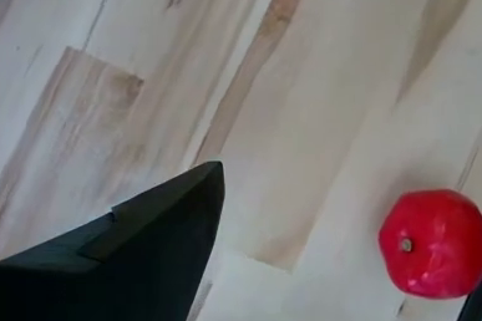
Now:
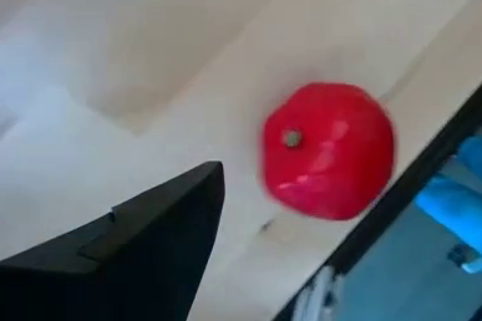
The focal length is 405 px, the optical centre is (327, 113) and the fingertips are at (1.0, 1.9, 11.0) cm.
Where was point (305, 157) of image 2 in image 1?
[421, 258]
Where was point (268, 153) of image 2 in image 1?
[391, 258]
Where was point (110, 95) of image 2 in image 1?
[264, 246]
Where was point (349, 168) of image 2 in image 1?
[456, 258]
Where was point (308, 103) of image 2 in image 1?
[409, 214]
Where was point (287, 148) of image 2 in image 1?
[405, 253]
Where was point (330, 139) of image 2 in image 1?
[435, 239]
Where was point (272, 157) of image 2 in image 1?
[395, 261]
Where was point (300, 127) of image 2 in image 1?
[410, 234]
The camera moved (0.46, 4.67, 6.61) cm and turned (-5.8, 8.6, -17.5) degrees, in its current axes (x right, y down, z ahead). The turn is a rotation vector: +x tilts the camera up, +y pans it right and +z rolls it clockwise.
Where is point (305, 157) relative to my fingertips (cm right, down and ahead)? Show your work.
In image 1: (421, 258)
Lens distortion: small
With the camera's turn undone = (421, 258) rotated by (5.8, -8.6, 17.5) degrees = (318, 223)
Disparity in y = 223 - 157 = 66 px
Pixels from centre = 223 - 113 = 110 px
Depth = (focal length × move down - pixels from centre × move ahead) / disparity = (405 × 4.67 - 110 × 6.61) / 66 = (1891.35 - 727.1) / 66 = 1164.25 / 66 = 17.6 cm
Right of the camera = (x - centre x) × depth / focal length = (305 - 327) × 17.6 / 405 = -1.0 cm
Down from the camera = (y - centre y) × depth / focal length = (157 - 113) × 17.6 / 405 = 1.9 cm
Offset = (right, down, depth) - fingertips = (-1.0, 1.9, 17.6) - (1.0, 1.9, 11.0) = (-2.0, 0.0, 6.6) cm
Between the fingers? no
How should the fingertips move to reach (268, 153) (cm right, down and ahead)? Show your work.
In image 1: (391, 258)
Lens distortion: small
With the camera's turn undone = (391, 258) rotated by (5.8, -8.6, 17.5) degrees = (291, 216)
Disparity in y = 216 - 153 = 63 px
Pixels from centre = 216 - 113 = 103 px
Depth = (focal length × move down - pixels from centre × move ahead) / disparity = (405 × 4.67 - 103 × 6.61) / 63 = (1891.35 - 680.83) / 63 = 1210.52 / 63 = 19.2 cm
Right of the camera = (x - centre x) × depth / focal length = (268 - 327) × 19.2 / 405 = -2.8 cm
Down from the camera = (y - centre y) × depth / focal length = (153 - 113) × 19.2 / 405 = 1.9 cm
Offset = (right, down, depth) - fingertips = (-2.8, 1.9, 19.2) - (1.0, 1.9, 11.0) = (-3.8, 0.0, 8.2) cm
Between the fingers? no
